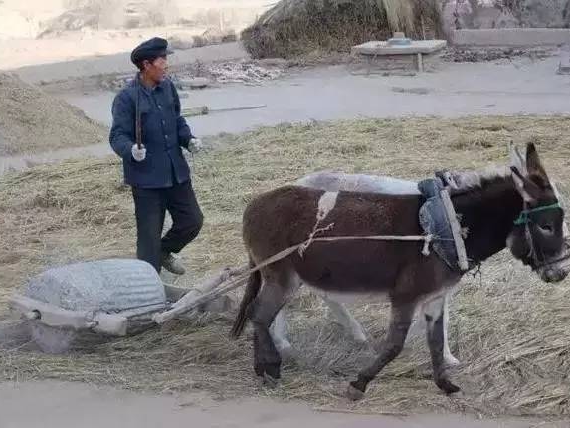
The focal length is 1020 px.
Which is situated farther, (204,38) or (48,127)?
(204,38)

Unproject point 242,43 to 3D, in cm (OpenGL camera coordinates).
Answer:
(-97, 387, -2303)

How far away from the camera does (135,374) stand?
5.43 metres

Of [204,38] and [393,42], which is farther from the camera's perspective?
[204,38]

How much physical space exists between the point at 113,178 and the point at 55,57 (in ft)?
47.3

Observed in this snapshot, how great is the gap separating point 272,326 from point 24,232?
3.75m

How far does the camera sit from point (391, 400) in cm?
498

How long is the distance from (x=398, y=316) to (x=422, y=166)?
5.32m

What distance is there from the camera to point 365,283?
195 inches

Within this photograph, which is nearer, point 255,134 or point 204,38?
point 255,134

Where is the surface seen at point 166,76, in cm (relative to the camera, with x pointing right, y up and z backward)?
(-75, 87, -644)

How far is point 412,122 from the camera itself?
1257 centimetres

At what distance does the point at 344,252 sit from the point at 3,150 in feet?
26.3

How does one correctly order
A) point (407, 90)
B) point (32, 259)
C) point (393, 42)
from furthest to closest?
point (393, 42) > point (407, 90) > point (32, 259)

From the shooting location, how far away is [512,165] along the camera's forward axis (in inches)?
187

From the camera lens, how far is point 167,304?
5.93m

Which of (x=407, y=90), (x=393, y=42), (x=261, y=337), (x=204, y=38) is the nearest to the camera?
(x=261, y=337)

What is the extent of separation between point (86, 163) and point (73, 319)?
5744 mm

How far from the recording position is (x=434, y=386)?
203 inches

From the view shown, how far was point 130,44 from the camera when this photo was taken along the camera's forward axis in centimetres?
2755

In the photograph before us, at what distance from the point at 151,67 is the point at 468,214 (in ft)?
7.55

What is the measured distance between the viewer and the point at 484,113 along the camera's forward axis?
13356 millimetres

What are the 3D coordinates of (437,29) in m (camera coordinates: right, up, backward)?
(3.35, 4.07, -22.39)
